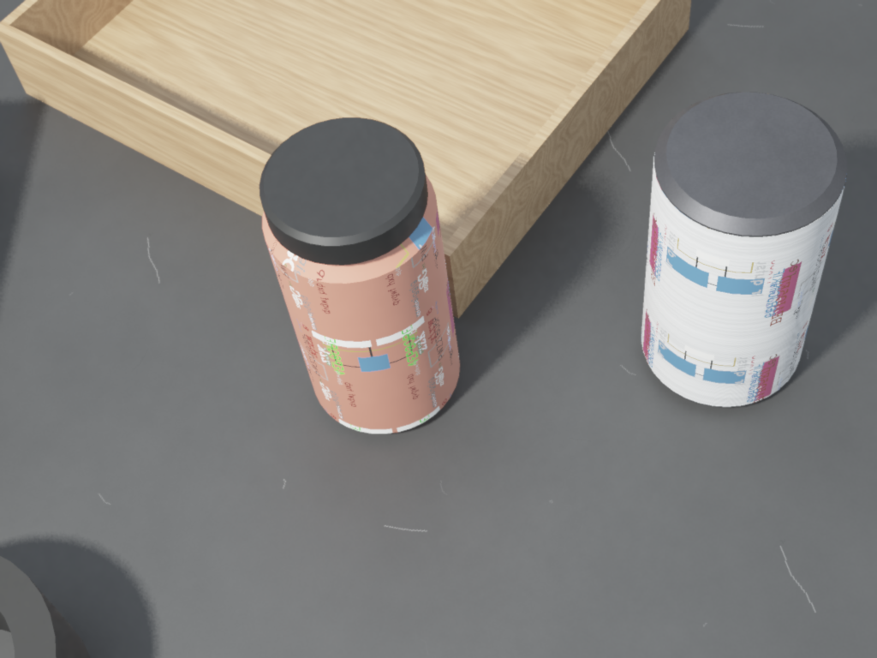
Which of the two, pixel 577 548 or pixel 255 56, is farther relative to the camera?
pixel 255 56

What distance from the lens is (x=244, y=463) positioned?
542 mm

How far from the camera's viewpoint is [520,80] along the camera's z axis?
64.5cm

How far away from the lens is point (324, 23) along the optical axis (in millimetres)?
680

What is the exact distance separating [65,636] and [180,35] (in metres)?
0.341

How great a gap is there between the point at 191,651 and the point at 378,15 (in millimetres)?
345

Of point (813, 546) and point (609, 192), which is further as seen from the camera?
point (609, 192)

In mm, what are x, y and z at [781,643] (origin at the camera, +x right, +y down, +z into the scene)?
(126, 115, 479)

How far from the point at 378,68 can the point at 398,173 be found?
224mm

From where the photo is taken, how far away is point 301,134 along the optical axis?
0.463m

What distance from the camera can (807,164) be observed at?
0.447 metres

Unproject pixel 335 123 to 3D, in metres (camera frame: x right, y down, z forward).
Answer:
(-0.037, -0.073, 0.464)

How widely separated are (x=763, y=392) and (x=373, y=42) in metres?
0.278

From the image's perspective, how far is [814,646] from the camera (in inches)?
18.80

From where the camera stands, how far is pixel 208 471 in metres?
0.541

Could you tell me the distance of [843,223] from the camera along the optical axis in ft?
1.912

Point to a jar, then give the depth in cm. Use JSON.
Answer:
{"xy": [362, 272], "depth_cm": 44.9}

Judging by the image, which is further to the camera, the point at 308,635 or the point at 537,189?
the point at 537,189
